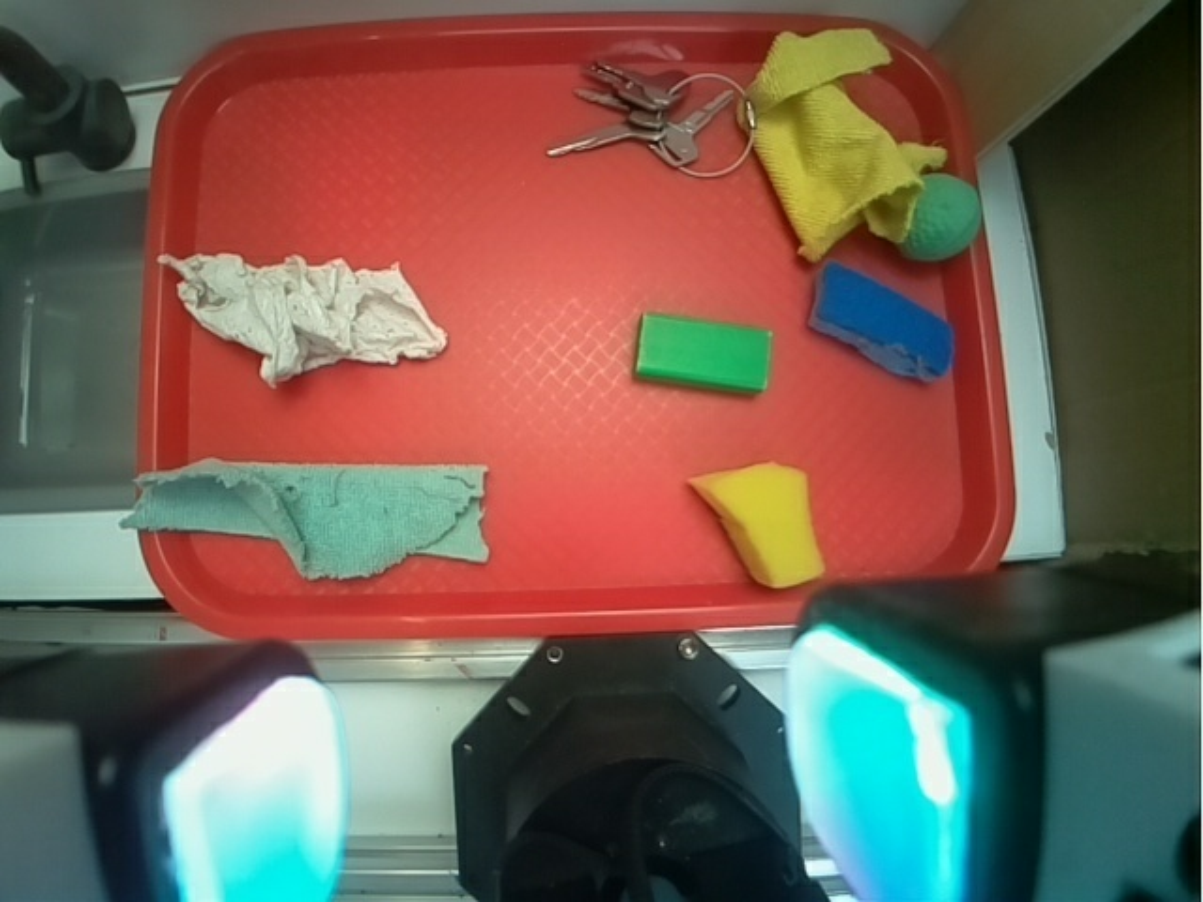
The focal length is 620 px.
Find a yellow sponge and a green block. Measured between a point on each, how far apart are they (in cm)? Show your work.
Yellow sponge: at (764, 527), depth ≈ 26.5 cm
Green block: at (705, 352), depth ≈ 28.3 cm
Offset in the image plane ≈ 8.1 cm
Depth offset = 28.3 - 26.5 = 1.8 cm
Total distance = √(offset in the image plane² + depth offset²) = √(8.1² + 1.8²) = 8.3 cm
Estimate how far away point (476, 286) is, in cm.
29.8
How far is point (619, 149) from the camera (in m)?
0.306
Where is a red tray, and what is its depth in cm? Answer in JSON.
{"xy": [546, 566], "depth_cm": 28.8}
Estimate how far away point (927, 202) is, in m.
0.262
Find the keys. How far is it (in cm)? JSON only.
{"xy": [649, 117], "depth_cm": 30.2}
